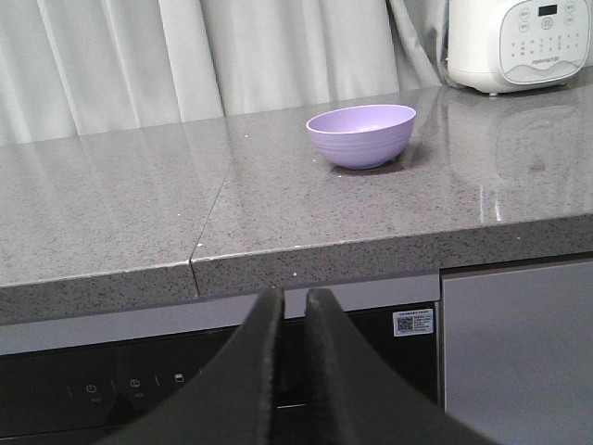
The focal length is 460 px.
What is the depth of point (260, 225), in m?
0.458
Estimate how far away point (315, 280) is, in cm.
41.9
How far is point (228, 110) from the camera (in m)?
1.002
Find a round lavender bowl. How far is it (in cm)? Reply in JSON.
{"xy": [363, 136], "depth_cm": 50.9}
